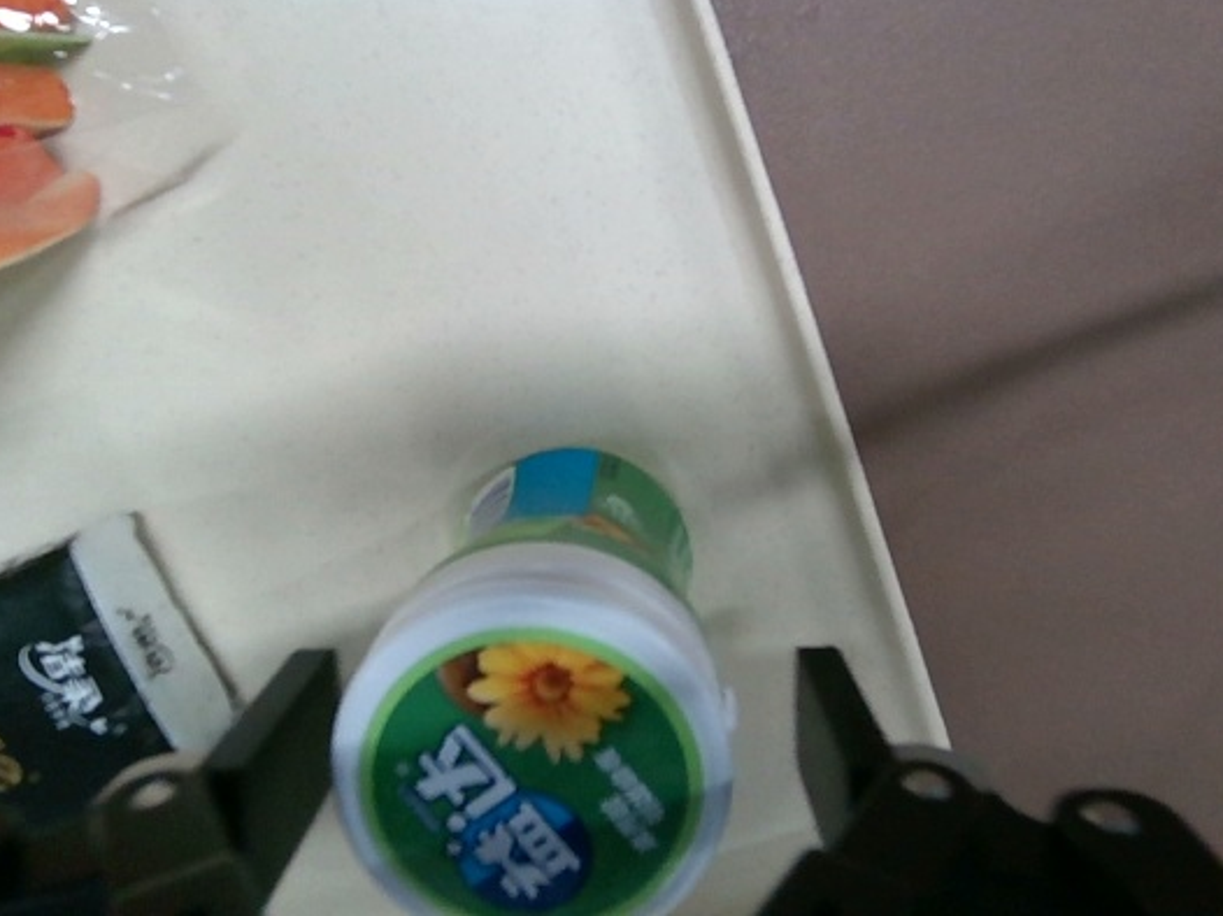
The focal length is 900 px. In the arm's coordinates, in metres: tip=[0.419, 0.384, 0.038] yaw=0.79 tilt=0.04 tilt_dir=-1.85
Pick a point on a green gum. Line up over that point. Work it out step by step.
Green gum: pixel (540, 745)
Going straight down, the gripper lands at: (574, 666)
Gap right in the image ≈ 0.000 m
Gap up in the image ≈ 0.011 m, ignoring height (the point only appears below the landing spot because of the viewpoint)
Image right, in the arm's axes = (cos(yaw), sin(yaw)) = (cos(0.79), sin(0.79)) = (0.704, 0.710)
Image up, in the arm's axes = (-sin(yaw), cos(yaw)) = (-0.710, 0.704)
Move = gap right * image right + gap up * image up = 0.000 * (0.704, 0.710) + 0.011 * (-0.710, 0.704) = (-0.008, 0.008) m
Target = tip + move = (0.419, 0.384) + (-0.008, 0.008) = (0.411, 0.392) m
Distance to move = sqrt((-0.008)^2 + 0.008^2) = 0.011 m
Already lined up (within 0.02 m)? 0.011 < 0.02, so yes
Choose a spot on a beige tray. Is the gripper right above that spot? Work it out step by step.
Beige tray: pixel (461, 219)
Going straight down, the gripper lands at: (574, 666)
Gap right in the image ≈ -0.025 m
Gap up in the image ≈ 0.078 m
Image right, in the arm's axes = (cos(yaw), sin(yaw)) = (cos(0.79), sin(0.79)) = (0.704, 0.710)
Image up, in the arm's axes = (-sin(yaw), cos(yaw)) = (-0.710, 0.704)
Move = gap right * image right + gap up * image up = -0.025 * (0.704, 0.710) + 0.078 * (-0.710, 0.704) = (-0.073, 0.037) m
Target = tip + move = (0.419, 0.384) + (-0.073, 0.037) = (0.346, 0.421) m
Distance to move = sqrt((-0.073)^2 + 0.037^2) = 0.082 m
Lined up (within 0.02 m)? 0.082 >= 0.02, so no
